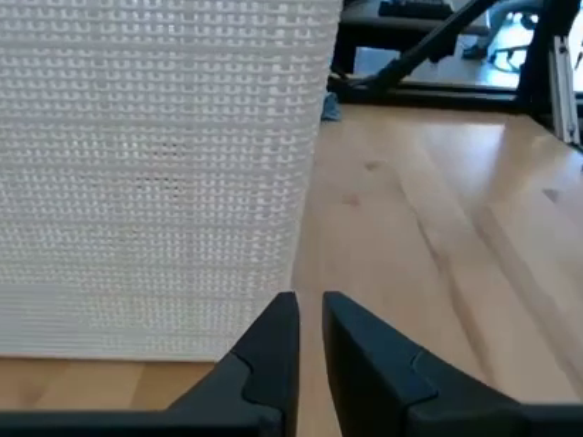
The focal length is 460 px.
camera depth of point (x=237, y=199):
0.18 m
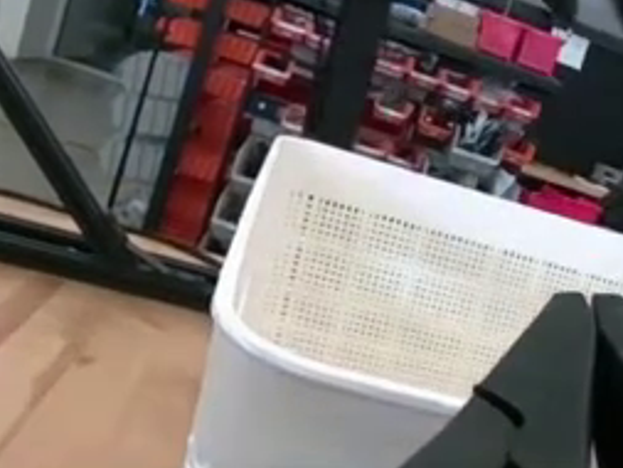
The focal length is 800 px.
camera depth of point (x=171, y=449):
0.53 m
